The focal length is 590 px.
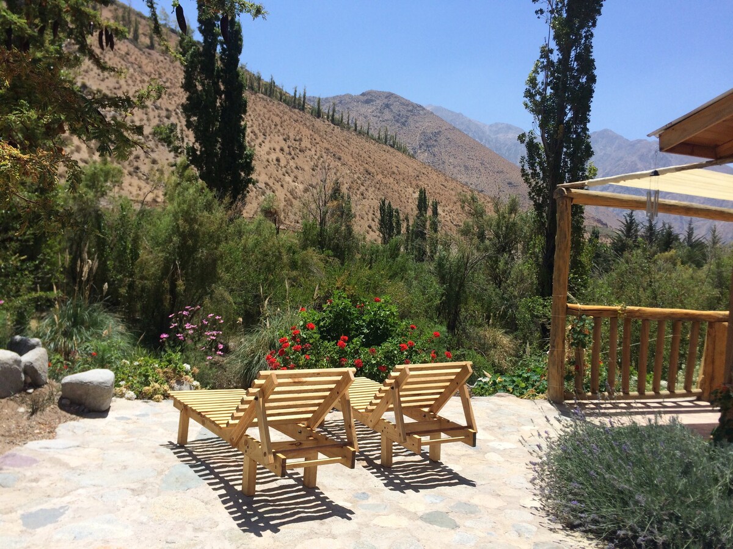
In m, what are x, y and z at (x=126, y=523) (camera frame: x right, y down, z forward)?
(-1.32, 1.38, 3.28)

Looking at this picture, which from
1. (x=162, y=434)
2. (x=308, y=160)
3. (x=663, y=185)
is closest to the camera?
(x=162, y=434)

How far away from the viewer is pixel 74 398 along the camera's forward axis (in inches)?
211

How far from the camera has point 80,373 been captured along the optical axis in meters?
5.46

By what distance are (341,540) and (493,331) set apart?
8157 millimetres

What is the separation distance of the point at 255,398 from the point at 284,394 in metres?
0.20

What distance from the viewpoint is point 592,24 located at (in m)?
12.8

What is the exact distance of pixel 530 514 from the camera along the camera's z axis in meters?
3.74

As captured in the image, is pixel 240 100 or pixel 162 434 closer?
pixel 162 434

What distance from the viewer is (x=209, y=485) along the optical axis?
396cm

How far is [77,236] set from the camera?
861cm

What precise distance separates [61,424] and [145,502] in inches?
72.3

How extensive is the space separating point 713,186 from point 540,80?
788cm

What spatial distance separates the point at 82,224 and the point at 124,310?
151 centimetres

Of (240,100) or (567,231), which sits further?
(240,100)

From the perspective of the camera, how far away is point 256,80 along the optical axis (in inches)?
2015

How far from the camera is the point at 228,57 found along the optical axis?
18.5 m

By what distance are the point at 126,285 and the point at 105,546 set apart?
665 centimetres

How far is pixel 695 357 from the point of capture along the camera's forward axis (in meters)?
7.01

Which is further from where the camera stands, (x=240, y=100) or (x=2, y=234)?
(x=240, y=100)

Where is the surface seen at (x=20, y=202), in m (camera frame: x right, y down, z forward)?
(-3.96, -0.82, 6.79)

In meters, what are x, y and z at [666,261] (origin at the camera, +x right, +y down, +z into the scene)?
(8.95, -0.37, 17.73)

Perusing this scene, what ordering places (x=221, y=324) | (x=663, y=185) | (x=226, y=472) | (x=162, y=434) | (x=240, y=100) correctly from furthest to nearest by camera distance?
(x=240, y=100) > (x=221, y=324) > (x=663, y=185) > (x=162, y=434) > (x=226, y=472)
